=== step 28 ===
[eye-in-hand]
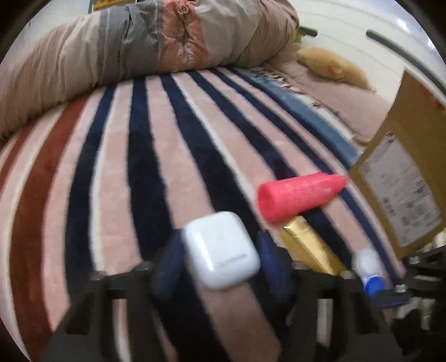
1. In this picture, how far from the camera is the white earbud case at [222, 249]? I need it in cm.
About 10.5cm.
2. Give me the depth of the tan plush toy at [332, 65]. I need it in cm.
The depth is 29.2cm.
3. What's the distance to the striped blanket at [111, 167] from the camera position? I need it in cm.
The depth is 15.0cm.
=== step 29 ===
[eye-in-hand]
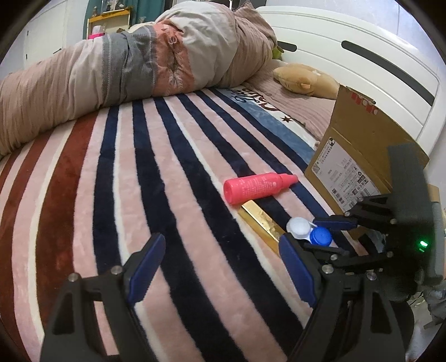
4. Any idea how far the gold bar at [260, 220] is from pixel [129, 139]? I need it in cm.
I'd say 27.8cm.
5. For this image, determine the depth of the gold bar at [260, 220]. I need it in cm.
Depth: 19.2cm.
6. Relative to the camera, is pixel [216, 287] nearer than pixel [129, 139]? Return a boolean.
True
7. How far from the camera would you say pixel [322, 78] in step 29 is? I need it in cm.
Roughly 43.4cm.
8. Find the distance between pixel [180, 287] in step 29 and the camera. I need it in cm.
Looks like 14.0cm.
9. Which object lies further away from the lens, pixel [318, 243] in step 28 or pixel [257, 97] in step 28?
Looks like pixel [257, 97] in step 28.
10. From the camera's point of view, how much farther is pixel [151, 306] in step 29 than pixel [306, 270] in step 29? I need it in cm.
Pixel [151, 306] in step 29 is farther by 4.6cm.
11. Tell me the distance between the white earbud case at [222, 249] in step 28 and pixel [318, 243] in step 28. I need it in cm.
My estimate is 7.8cm.
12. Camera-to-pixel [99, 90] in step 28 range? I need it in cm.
About 27.9cm from the camera.
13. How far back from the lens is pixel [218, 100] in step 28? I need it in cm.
That's 27.1cm.
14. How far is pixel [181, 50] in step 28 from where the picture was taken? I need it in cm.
Close to 31.2cm.
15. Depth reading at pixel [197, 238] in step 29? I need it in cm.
18.0cm.
